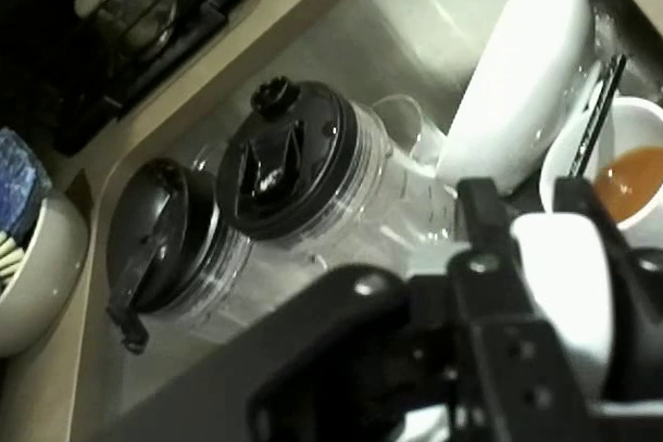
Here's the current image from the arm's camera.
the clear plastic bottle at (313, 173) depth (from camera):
0.41 m.
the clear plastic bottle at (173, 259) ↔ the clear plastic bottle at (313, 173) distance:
0.11 m.
